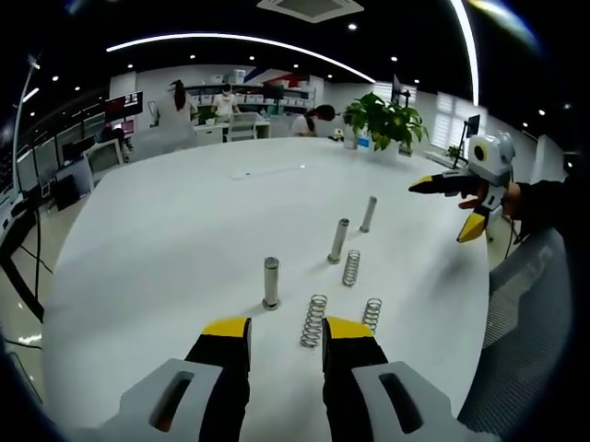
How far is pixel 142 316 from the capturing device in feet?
0.46

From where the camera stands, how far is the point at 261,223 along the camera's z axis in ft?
0.98

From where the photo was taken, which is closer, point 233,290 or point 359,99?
point 233,290

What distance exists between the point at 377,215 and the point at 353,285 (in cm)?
20.1

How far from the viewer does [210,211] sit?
0.32 m

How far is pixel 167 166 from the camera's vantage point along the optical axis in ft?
1.93

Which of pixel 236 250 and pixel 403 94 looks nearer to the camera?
pixel 236 250

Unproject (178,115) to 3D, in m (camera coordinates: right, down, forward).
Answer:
(-1.281, -1.288, 1.670)

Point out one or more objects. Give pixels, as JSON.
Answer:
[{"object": "silver wire coil spring", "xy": [314, 320]}]

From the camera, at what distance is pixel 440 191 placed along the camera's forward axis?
0.26 metres

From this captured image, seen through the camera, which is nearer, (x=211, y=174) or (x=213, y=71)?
(x=211, y=174)

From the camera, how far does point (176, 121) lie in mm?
1684

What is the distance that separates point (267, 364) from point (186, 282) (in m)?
0.12

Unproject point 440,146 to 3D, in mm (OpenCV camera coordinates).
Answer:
(3928, -2155, 3671)

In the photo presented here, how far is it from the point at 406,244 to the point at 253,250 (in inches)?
9.36

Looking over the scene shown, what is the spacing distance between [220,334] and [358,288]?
163 mm

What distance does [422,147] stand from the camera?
159.29 inches

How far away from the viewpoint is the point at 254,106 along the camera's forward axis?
15.834ft
